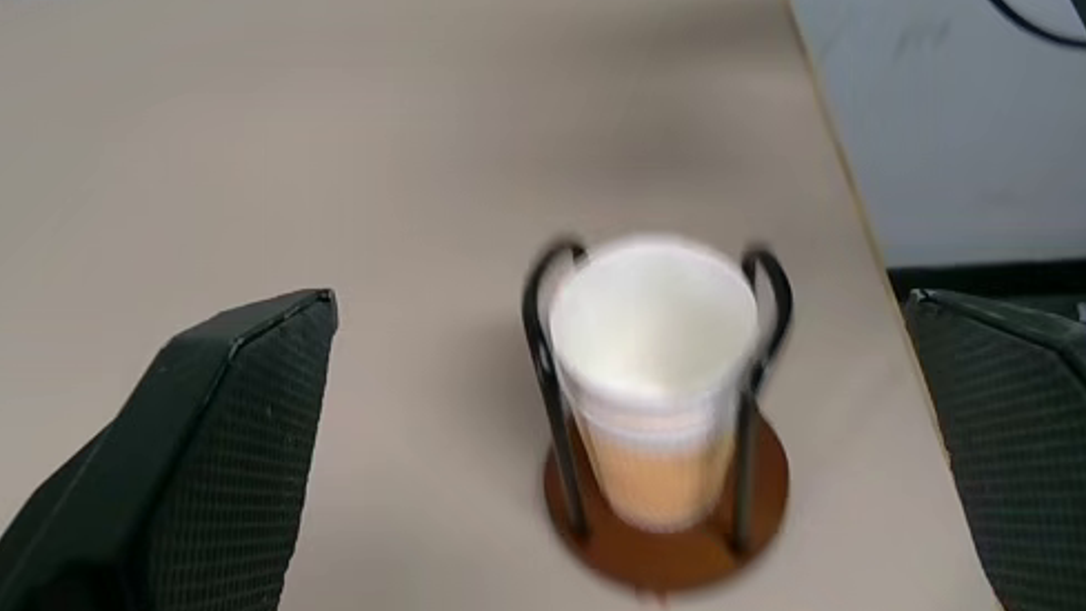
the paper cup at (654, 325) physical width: 0.062 meters.
